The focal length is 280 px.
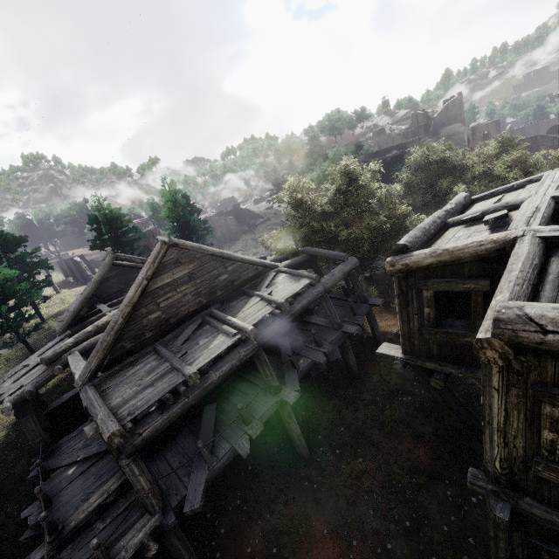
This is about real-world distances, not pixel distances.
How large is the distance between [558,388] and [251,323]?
791cm

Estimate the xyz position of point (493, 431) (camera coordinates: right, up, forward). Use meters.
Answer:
(2.98, -2.13, 3.90)

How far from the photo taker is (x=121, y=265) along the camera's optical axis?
21.4 meters

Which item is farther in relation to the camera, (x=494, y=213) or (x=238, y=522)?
(x=238, y=522)

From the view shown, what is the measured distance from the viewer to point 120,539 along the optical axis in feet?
23.3

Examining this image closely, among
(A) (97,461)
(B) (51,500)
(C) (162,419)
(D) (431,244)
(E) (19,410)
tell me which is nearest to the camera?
(D) (431,244)

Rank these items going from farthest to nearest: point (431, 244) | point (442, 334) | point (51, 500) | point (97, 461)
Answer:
point (97, 461), point (51, 500), point (431, 244), point (442, 334)

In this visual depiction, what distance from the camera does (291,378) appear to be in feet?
34.1

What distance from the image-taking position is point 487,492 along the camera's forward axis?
4.23 meters

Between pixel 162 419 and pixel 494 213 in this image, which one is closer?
pixel 494 213

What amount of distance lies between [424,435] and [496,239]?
28.7 feet

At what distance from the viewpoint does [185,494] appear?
7.61 m

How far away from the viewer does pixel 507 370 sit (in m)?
3.49

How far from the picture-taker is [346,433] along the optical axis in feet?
36.5

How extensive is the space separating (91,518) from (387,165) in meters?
38.9

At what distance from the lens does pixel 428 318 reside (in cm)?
641

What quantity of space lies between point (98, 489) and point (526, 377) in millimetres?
11402

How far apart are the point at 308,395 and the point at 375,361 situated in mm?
3722

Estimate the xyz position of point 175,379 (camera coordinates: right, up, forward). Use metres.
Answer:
(-3.00, -2.90, 8.09)

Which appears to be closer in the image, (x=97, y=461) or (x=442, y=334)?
(x=442, y=334)

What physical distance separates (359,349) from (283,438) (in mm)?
6061

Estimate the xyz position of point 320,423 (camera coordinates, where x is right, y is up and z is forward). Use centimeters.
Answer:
(174, -603, 1173)

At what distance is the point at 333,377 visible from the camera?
45.0 feet
